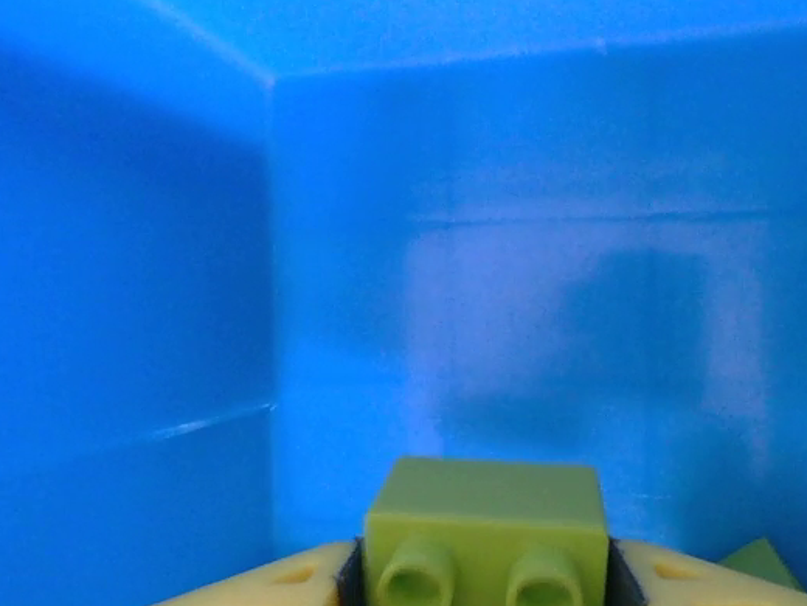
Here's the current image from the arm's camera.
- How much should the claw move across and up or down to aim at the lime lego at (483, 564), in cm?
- Right 0.0 centimeters, then up 1.0 centimeters.
